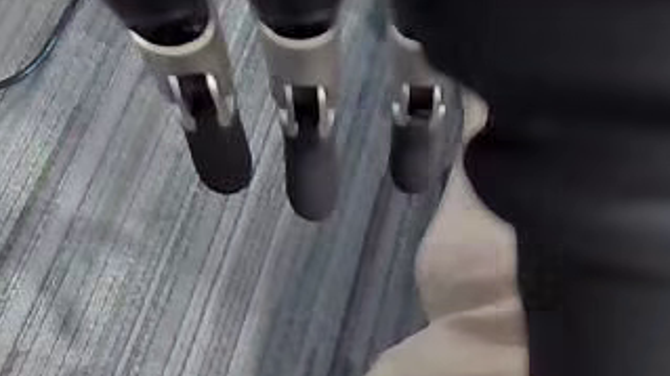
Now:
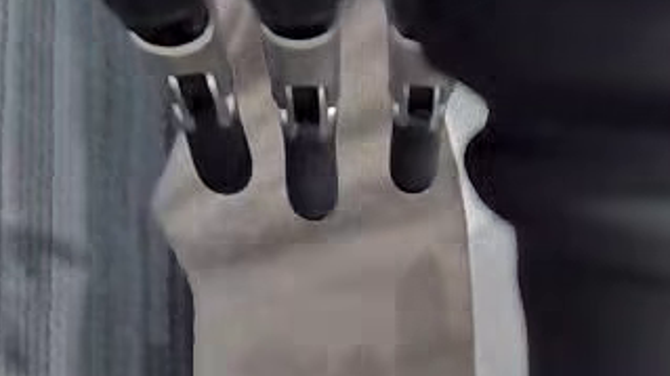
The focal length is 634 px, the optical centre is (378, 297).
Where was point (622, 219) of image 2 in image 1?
on the gripper
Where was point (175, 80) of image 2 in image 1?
on the gripper
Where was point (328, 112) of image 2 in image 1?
on the gripper
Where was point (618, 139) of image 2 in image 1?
on the gripper
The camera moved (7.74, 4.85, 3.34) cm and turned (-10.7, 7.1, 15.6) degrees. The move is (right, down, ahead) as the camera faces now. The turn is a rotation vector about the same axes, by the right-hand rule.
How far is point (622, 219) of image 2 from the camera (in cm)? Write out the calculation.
Same point in image 1: it moves with the camera, so can't triangulate
Depth by eye: about 5.8 cm
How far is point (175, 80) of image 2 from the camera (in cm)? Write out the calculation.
Same point in image 1: it moves with the camera, so can't triangulate
Depth by eye: about 12.5 cm
